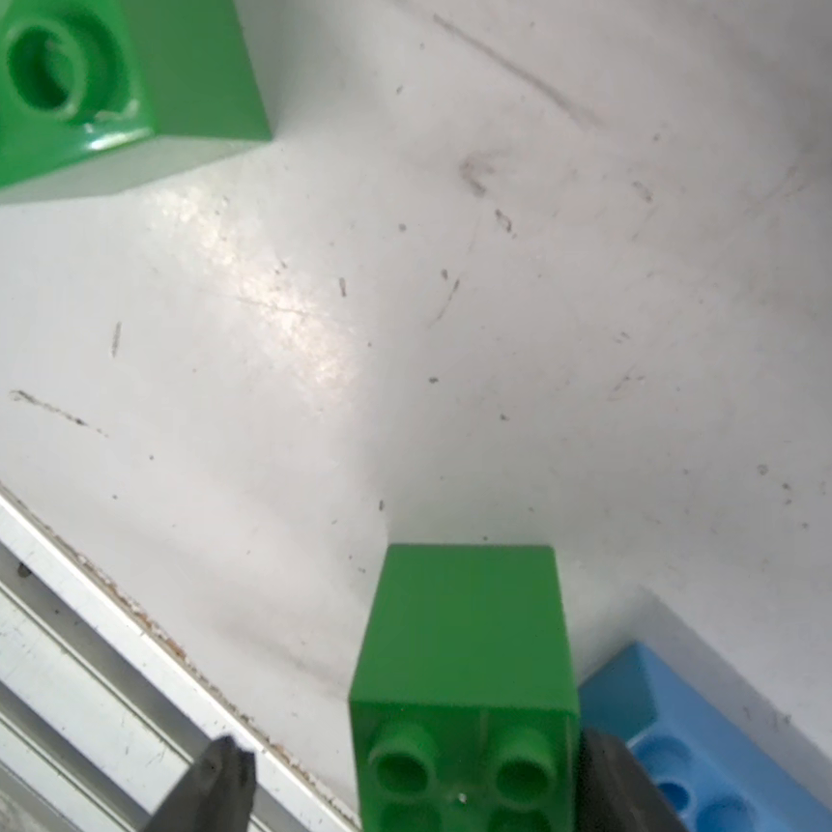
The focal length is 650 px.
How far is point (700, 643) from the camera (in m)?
0.12
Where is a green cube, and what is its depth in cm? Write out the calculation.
Position in the image: (462, 689)
Edge pixels: (351, 719), (578, 724)
Span in the image = √((578 - 351)² + (724 - 719)²) = 227 px
True span ≈ 3.1 cm
Depth = focal length × true span / span in the image = 650 × 3.1 / 227 = 8.9 cm
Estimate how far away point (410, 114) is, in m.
0.10
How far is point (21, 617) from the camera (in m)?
0.14
